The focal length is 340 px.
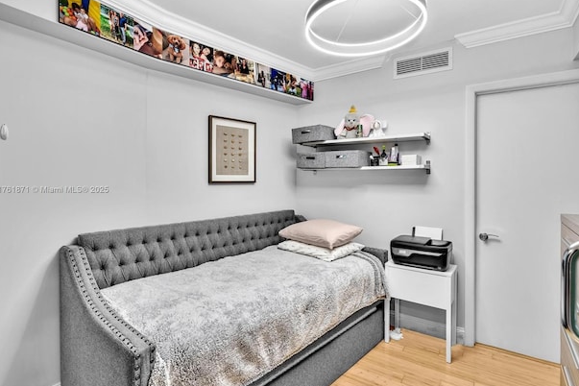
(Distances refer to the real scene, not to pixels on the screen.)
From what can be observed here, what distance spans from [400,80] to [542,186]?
1492 millimetres

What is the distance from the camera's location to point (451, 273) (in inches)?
103

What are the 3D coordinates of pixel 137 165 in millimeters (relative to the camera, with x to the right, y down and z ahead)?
(-1155, -209, 2573)

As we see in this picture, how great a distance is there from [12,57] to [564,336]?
3495mm

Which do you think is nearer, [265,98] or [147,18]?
[147,18]

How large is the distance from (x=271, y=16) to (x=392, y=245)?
2056 mm

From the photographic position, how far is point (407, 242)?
9.08 feet

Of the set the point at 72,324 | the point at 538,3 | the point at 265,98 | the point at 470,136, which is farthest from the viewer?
the point at 265,98

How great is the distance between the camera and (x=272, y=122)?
3.70 m

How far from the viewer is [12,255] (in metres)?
1.98

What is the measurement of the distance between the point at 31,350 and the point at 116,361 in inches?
43.8

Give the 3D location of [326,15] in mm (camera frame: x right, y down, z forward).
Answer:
(277, -1306, 2467)

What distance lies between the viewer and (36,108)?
6.74 feet

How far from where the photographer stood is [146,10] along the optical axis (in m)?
2.35

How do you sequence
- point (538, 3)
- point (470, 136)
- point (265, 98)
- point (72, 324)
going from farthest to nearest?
point (265, 98), point (470, 136), point (538, 3), point (72, 324)

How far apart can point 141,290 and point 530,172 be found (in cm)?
294

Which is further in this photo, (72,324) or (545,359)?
(545,359)

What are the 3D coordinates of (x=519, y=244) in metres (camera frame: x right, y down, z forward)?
(1.85, 0.41, 2.68)

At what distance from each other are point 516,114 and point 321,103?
1894 mm

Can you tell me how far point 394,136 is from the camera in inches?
119

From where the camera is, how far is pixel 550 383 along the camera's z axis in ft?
7.53

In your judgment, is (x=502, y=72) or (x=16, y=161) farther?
(x=502, y=72)

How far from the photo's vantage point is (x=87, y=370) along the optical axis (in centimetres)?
166
